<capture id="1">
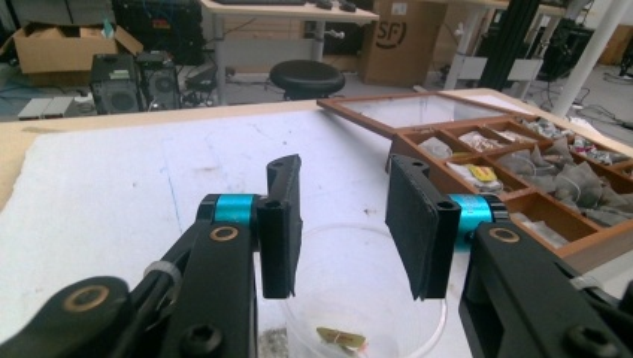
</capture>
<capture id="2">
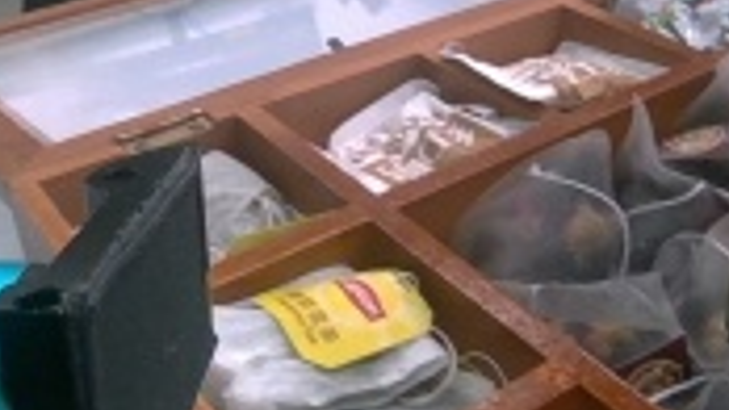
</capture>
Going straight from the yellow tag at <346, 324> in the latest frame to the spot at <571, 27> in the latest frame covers 7 inches.
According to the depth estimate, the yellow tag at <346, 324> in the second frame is 7 inches from the camera.
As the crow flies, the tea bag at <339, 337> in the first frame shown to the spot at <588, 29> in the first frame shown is 109 inches.
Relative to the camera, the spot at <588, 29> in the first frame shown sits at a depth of 82 inches.
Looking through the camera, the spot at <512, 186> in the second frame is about 9 inches away.
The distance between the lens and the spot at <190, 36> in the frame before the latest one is 98 inches.
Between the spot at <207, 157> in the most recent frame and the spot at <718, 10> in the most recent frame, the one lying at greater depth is the spot at <718, 10> in the most recent frame.
